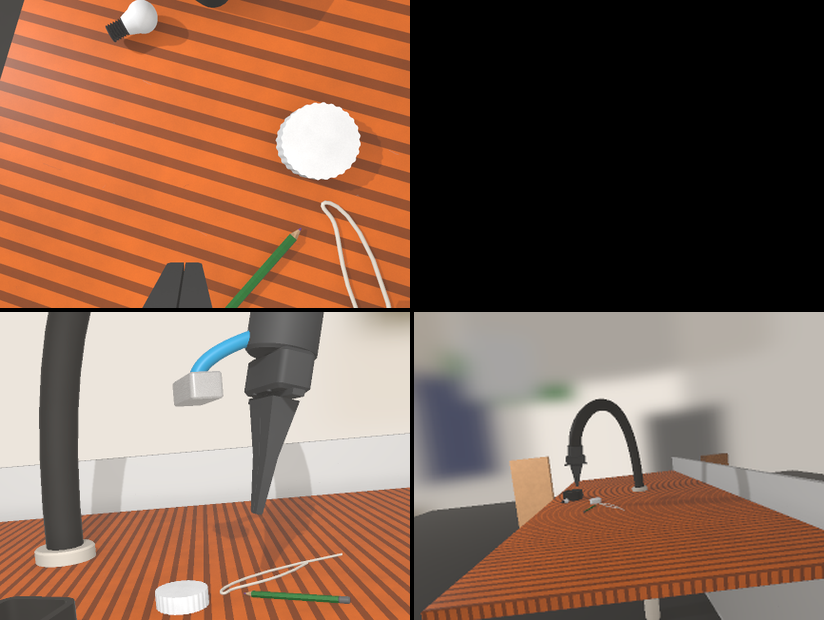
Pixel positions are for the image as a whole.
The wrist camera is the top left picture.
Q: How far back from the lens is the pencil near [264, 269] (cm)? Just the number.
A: 19.8
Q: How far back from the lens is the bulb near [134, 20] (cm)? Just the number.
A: 19.5
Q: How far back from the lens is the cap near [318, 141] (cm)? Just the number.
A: 18.7
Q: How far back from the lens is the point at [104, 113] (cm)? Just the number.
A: 21.5
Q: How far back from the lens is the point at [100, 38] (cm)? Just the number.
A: 21.7
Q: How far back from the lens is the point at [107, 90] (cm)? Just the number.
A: 21.5
